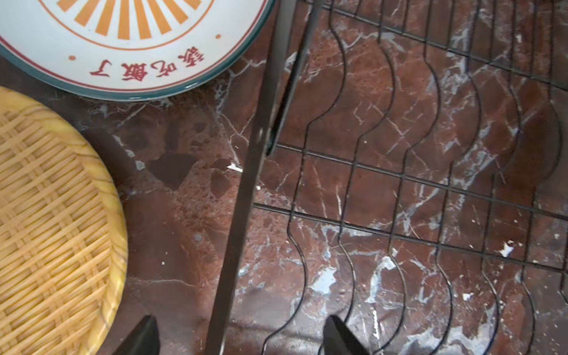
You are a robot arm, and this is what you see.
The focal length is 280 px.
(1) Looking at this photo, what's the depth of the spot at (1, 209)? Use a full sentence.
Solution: The spot at (1, 209) has a depth from the camera of 13.4 cm.
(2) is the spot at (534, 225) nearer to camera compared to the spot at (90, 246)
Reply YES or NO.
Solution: NO
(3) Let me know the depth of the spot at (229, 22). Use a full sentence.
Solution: Measured from the camera, the spot at (229, 22) is 17.7 cm away.
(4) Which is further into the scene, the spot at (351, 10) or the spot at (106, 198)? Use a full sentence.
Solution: Comparing the spot at (106, 198) and the spot at (351, 10), the more distant object is the spot at (351, 10).
